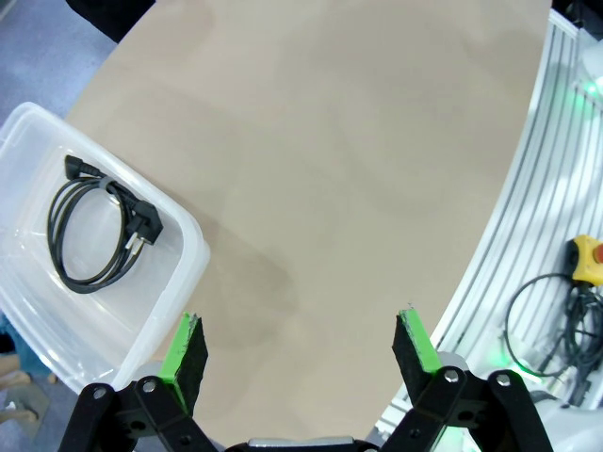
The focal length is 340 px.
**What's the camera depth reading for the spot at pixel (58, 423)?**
46.5 inches

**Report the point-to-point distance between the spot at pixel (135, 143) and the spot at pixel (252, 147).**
6.4 inches

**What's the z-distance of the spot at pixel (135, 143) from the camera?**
16.0 inches

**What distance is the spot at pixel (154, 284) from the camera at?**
14.8 inches

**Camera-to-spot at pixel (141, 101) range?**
16.4 inches

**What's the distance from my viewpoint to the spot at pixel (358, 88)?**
15.8 inches

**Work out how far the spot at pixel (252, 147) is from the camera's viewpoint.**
15.6 inches

